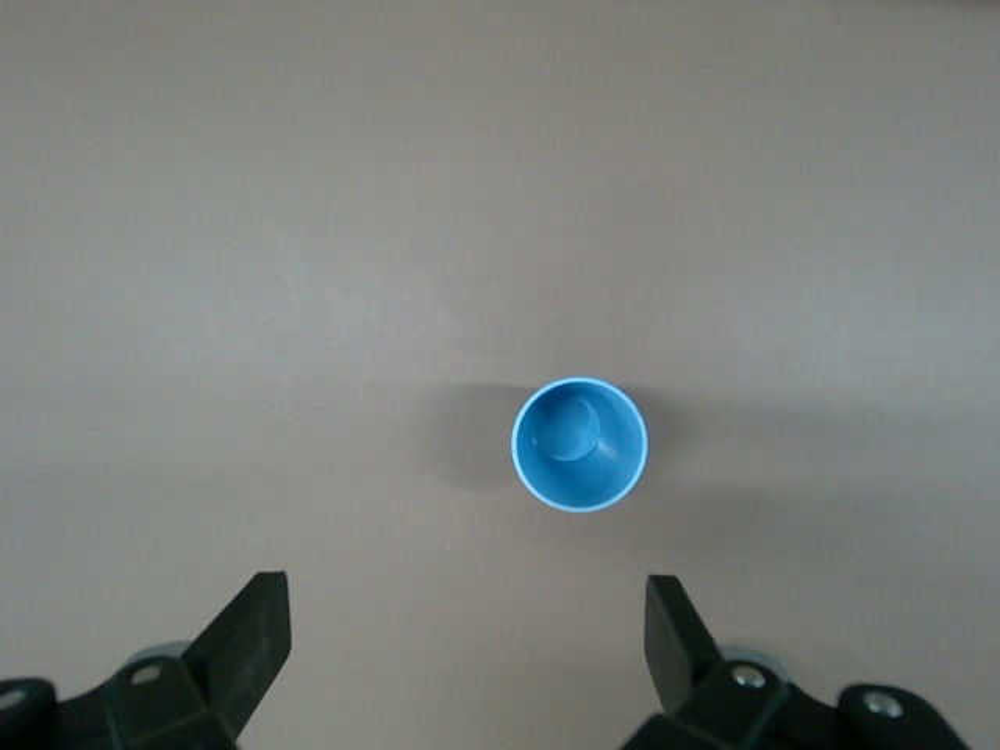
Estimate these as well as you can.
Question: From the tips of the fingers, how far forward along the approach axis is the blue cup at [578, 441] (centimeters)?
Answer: It's 30.3 cm.

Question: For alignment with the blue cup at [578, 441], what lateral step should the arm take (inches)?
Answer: 2.6 in right or so.

